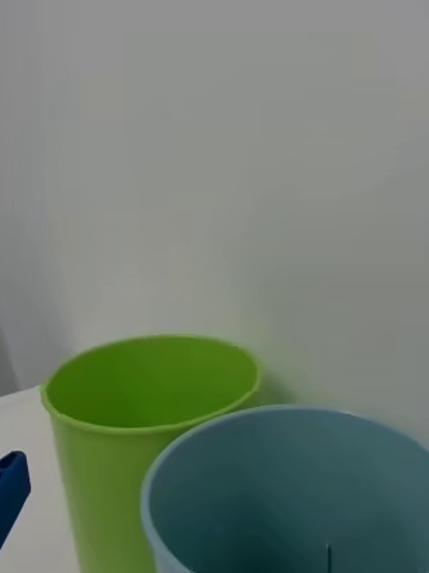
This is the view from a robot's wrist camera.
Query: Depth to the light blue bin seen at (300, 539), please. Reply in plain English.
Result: About 14.7 inches from the camera.
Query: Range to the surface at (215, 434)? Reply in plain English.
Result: The camera is 13.6 inches from the surface at (215, 434).
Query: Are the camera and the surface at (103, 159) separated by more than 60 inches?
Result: No.
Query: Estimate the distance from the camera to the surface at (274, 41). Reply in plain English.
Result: About 15.0 inches.
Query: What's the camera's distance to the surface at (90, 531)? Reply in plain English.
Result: I'd estimate 15.3 inches.
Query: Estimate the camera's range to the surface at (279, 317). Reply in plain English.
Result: 17.2 inches from the camera.
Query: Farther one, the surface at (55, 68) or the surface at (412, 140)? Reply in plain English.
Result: The surface at (55, 68) is the more distant one.
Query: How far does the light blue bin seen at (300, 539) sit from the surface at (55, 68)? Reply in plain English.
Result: approx 25.2 inches
